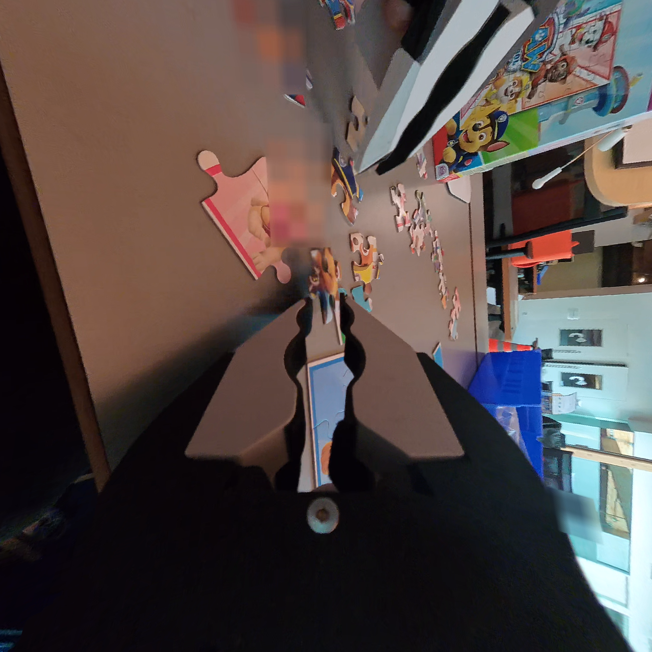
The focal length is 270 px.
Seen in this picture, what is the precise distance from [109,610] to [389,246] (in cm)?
24.6

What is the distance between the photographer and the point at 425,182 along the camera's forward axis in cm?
31.8

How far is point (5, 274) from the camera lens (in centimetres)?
7.0

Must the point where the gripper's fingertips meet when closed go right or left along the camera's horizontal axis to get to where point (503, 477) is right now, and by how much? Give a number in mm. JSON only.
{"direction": "right", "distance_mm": 38}

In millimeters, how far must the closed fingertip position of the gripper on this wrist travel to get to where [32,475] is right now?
129

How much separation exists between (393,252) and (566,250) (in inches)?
70.24

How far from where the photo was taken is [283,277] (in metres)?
0.14

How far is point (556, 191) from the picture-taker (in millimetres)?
1150

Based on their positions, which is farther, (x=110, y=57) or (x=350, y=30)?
(x=350, y=30)

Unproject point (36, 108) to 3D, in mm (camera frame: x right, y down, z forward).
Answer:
(-76, -57, 72)

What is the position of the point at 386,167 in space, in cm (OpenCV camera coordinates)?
(4.4, -11.5, 19.7)

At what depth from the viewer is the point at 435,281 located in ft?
1.14

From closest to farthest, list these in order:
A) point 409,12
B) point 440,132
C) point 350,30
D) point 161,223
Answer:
point 161,223, point 409,12, point 350,30, point 440,132

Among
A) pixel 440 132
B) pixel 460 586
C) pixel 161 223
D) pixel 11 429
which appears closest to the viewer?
pixel 460 586

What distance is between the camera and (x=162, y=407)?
0.10 meters

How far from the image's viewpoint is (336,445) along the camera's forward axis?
17.5 cm

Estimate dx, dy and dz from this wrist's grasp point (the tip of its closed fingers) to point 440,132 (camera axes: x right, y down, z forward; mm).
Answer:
(139, -220, 179)

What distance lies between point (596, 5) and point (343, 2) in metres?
0.24

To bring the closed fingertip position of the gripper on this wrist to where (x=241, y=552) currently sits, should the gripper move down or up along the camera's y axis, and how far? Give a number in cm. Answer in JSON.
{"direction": "down", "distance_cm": 5.2}

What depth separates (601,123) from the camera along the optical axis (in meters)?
0.26

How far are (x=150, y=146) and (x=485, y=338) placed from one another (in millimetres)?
699

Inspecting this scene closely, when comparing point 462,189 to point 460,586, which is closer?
point 460,586

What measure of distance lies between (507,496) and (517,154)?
36.9 centimetres

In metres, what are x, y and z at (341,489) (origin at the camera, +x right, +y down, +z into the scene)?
(0.010, 0.103, 0.172)

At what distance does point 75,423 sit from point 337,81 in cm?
22.9

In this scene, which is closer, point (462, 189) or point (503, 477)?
point (503, 477)

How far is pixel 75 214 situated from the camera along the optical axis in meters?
0.08
